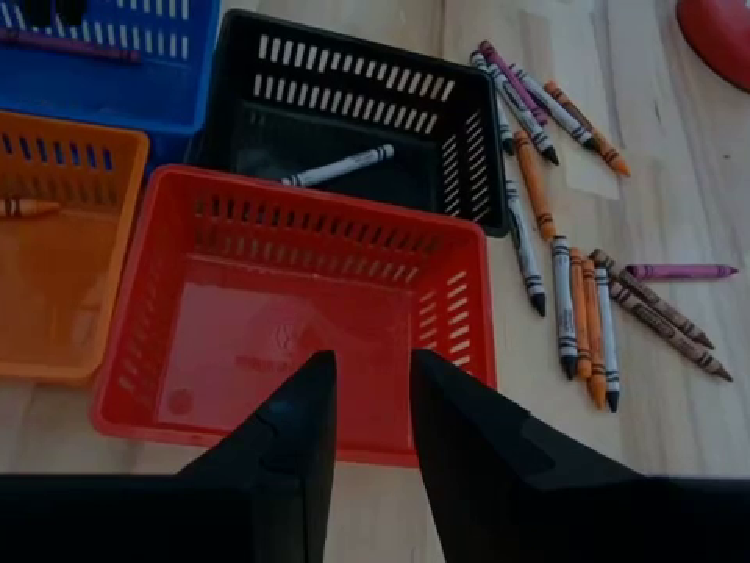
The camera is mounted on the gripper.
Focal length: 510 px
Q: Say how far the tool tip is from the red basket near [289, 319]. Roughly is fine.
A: around 15 cm
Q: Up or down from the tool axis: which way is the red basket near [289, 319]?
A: down
